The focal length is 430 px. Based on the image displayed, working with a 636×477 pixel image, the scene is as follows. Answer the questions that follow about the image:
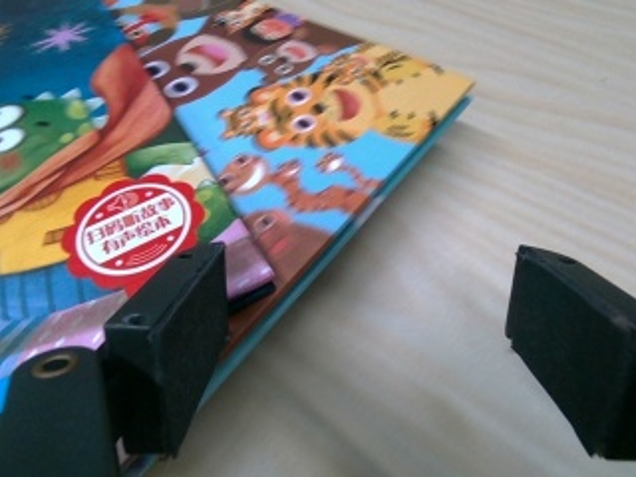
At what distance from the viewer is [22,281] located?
0.328 ft

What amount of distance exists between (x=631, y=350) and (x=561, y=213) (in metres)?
0.109

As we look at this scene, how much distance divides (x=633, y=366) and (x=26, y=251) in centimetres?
12.6

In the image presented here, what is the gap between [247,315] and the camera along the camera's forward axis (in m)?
0.094

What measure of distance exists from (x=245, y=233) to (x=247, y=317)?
34 mm

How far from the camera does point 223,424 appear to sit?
4.98 inches

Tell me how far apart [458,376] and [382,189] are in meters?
0.061

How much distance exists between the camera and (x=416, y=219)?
0.527 ft

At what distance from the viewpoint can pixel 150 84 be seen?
16.7 centimetres

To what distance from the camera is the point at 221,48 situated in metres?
0.179

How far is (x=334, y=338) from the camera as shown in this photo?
0.452 ft

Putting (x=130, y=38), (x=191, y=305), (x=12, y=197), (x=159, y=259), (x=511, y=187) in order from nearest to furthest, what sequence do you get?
(x=191, y=305)
(x=159, y=259)
(x=12, y=197)
(x=511, y=187)
(x=130, y=38)

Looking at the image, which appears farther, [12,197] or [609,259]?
[609,259]

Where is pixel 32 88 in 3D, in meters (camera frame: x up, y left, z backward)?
(0.059, 0.112, -0.170)

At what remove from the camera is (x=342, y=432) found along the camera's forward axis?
123 mm

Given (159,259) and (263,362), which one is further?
(263,362)

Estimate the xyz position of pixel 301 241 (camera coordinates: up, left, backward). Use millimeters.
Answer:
(-1, 5, -120)
